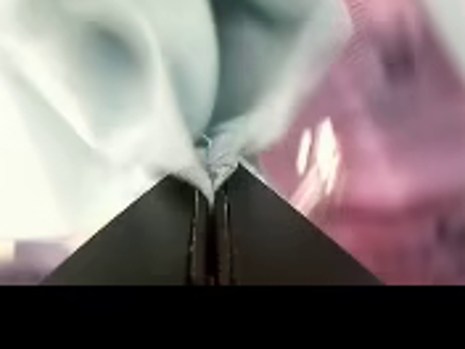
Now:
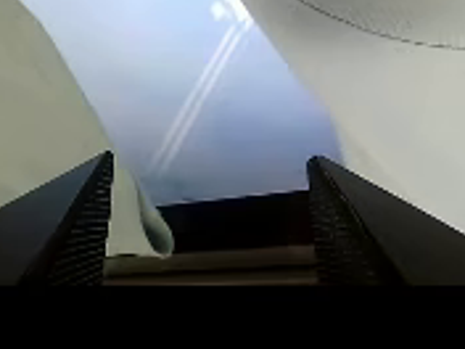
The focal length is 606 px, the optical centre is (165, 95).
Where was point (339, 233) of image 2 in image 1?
on the gripper
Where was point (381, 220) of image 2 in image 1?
on the gripper
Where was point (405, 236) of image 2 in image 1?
on the gripper
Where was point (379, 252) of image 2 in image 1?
on the gripper
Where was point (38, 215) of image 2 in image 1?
on the gripper
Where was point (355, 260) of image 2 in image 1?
on the gripper
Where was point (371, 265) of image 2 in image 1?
on the gripper
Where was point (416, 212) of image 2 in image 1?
on the gripper
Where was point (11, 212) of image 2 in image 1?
on the gripper
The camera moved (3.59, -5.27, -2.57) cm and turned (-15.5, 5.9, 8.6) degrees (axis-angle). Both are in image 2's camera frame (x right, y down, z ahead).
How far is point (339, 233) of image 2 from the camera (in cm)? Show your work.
In image 1: it moves with the camera, so can't triangulate
Estimated depth ≈ 13.8 cm
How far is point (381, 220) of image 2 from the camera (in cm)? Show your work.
In image 1: it moves with the camera, so can't triangulate
Estimated depth ≈ 11.9 cm
